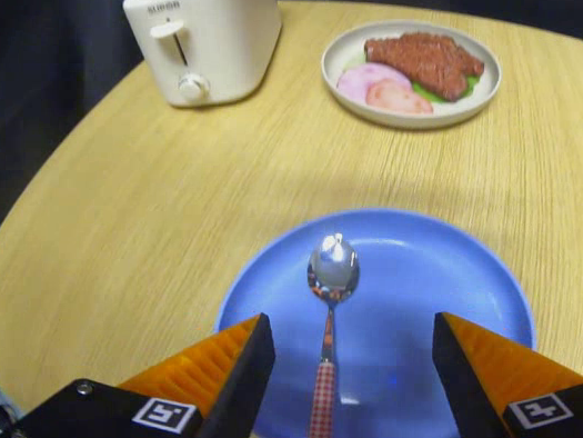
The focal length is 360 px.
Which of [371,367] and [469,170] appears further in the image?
[469,170]

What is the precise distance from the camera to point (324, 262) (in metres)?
0.238

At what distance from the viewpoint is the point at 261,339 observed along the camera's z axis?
145mm

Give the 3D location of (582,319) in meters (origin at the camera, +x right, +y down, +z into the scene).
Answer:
(0.199, 0.092, 0.189)

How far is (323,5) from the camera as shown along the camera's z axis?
51.2 centimetres

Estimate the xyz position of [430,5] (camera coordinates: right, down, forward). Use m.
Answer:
(0.242, -0.447, 0.521)

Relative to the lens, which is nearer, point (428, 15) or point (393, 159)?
point (393, 159)

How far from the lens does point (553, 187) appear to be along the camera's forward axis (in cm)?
25.2

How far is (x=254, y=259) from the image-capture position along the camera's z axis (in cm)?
23.1

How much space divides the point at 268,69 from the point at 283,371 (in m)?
0.380

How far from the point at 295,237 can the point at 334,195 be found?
70 mm

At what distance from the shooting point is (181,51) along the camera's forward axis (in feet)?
1.031

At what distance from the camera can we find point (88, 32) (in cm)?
66.6

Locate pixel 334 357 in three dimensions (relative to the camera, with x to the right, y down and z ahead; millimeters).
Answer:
(24, 101, 214)

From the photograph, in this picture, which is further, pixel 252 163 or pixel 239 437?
pixel 252 163

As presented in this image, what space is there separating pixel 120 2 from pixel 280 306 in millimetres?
885

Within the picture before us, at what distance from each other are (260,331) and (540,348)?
18.7 centimetres

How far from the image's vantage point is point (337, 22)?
0.465 meters

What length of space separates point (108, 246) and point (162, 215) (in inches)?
2.46

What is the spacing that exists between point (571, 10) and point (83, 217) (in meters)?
0.779

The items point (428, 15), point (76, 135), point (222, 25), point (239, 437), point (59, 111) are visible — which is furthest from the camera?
point (59, 111)

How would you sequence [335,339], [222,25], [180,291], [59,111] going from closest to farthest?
1. [335,339]
2. [180,291]
3. [222,25]
4. [59,111]

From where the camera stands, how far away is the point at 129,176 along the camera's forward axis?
0.344 meters
